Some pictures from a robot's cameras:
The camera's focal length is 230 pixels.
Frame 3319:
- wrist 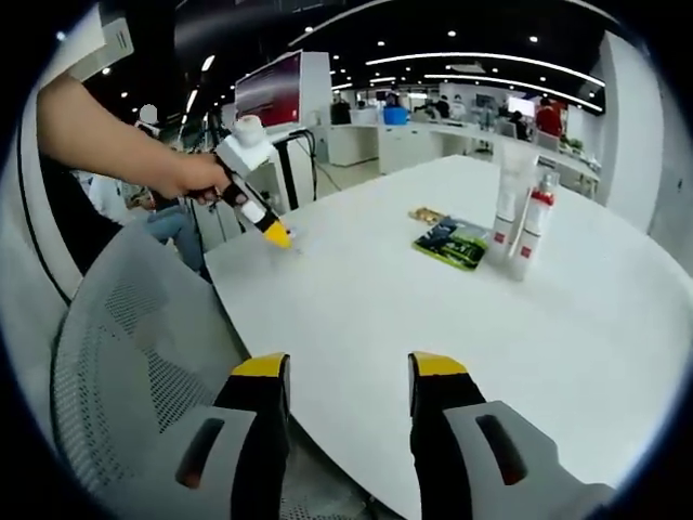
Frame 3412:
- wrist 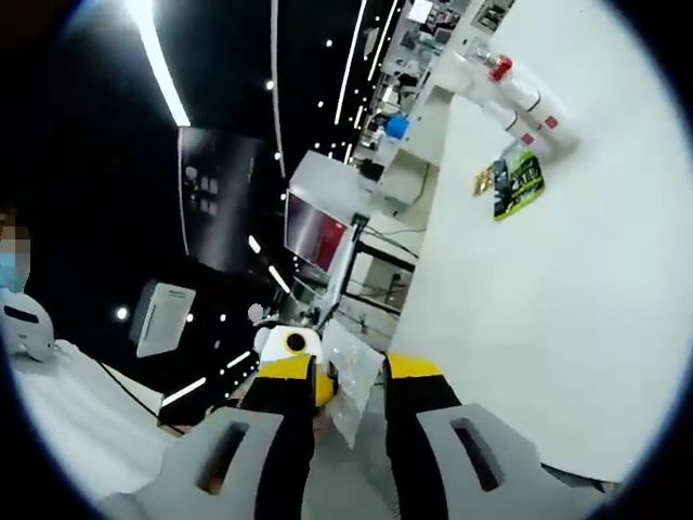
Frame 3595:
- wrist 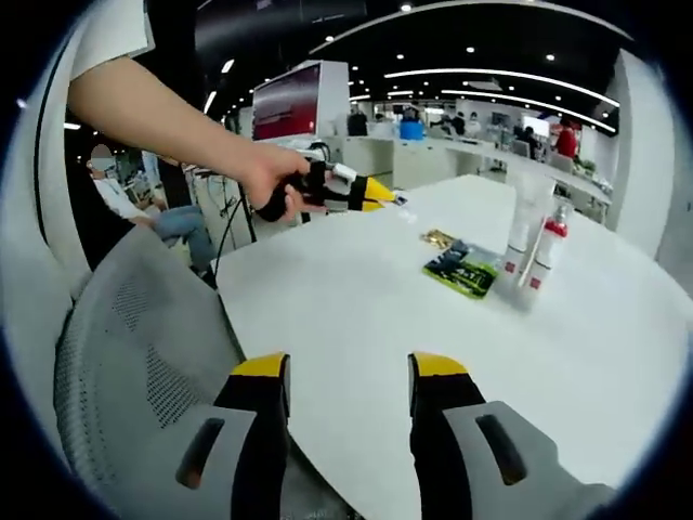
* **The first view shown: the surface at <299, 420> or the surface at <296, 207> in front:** the surface at <299, 420>
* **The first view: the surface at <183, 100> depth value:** 116.9 in
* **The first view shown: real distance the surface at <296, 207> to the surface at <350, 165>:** 122.1 in
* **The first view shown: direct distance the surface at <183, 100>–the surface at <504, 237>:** 218.7 in
